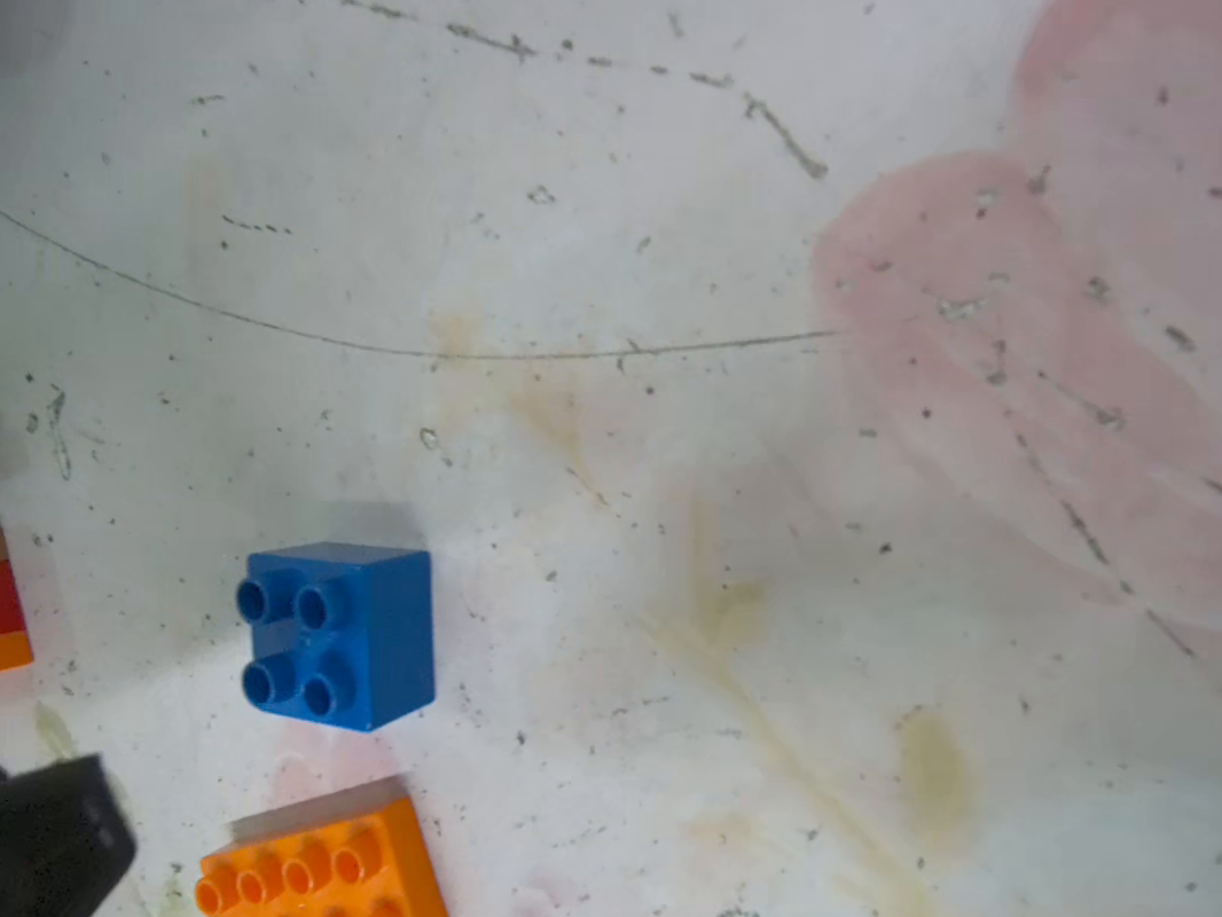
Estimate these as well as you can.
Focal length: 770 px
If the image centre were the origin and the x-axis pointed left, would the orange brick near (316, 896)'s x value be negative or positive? Positive.
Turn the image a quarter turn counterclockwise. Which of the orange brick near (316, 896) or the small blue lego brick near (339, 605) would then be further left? The small blue lego brick.
